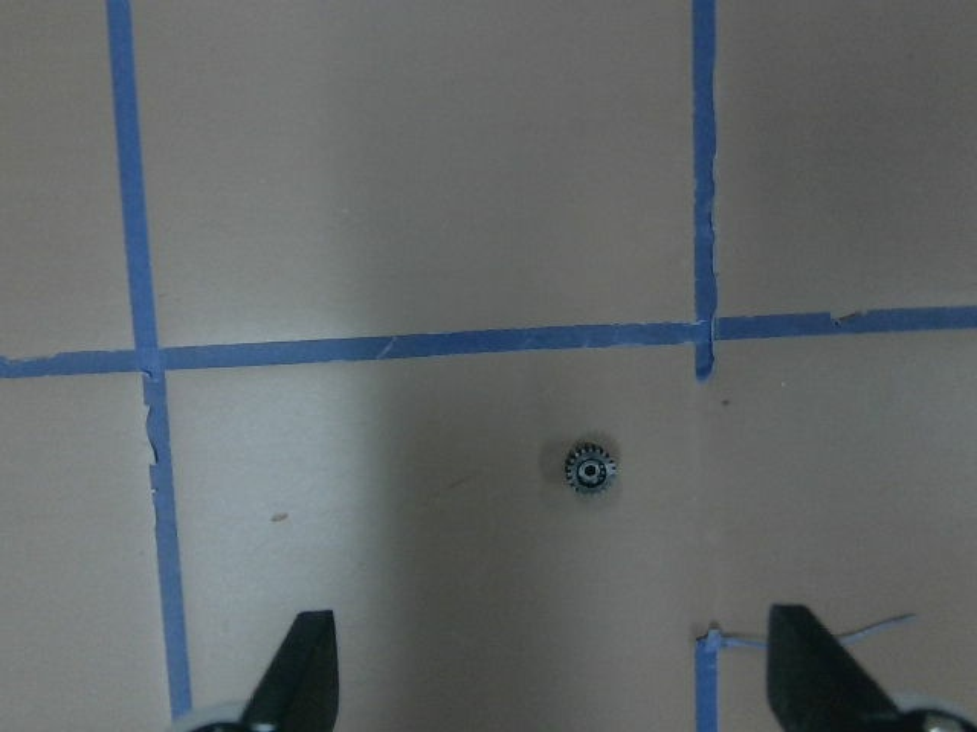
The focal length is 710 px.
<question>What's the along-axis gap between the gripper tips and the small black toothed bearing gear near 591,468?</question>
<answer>That'd be 6.1 inches.</answer>
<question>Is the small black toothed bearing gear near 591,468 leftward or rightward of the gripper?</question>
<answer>My answer: right.</answer>
